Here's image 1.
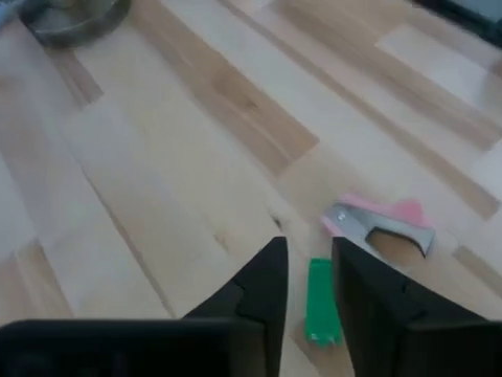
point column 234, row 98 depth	24.9cm.
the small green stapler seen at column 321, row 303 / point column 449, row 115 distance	14.8cm.
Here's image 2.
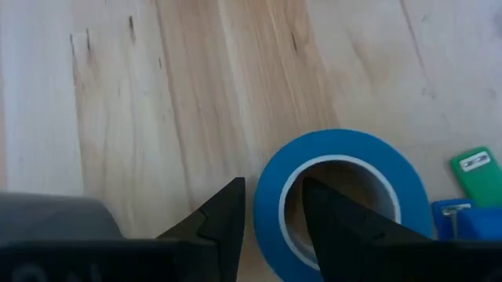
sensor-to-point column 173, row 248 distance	3.5cm.
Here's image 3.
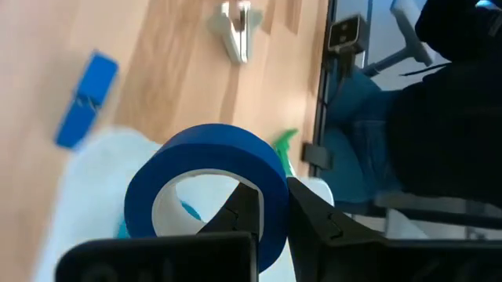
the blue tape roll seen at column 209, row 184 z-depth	23.7cm.
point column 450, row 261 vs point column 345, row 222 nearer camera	Point column 450, row 261.
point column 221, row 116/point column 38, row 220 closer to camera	Point column 38, row 220.
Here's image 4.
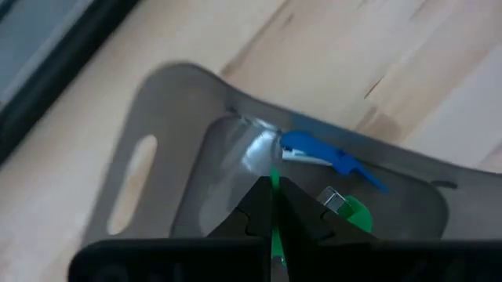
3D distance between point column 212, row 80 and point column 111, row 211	8.3cm.
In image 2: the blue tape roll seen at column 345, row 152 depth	9.6cm.
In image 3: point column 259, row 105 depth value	28.8cm.
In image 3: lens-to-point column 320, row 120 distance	35.4cm.
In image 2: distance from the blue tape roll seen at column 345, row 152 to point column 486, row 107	7.3cm.
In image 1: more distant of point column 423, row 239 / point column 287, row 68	Point column 287, row 68.
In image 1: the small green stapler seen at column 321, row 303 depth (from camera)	15.3cm.
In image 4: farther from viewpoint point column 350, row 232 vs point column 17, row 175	Point column 17, row 175.
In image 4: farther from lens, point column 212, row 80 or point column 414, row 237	Point column 414, row 237.
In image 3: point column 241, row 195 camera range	8.5cm.
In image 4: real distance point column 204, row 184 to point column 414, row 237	14.9cm.
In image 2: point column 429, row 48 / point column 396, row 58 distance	1.6cm.
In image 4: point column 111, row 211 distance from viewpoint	12.7cm.
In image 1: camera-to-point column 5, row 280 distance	21.6cm.
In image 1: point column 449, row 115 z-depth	20.7cm.
